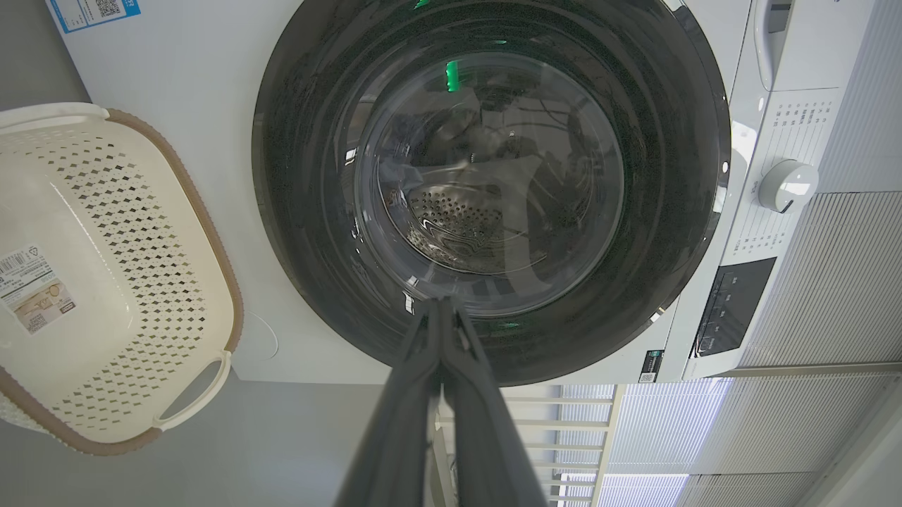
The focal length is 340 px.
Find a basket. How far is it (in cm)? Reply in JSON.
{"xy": [120, 298], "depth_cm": 40.2}
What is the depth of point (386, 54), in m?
0.292
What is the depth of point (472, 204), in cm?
39.0
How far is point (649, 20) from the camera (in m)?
0.257
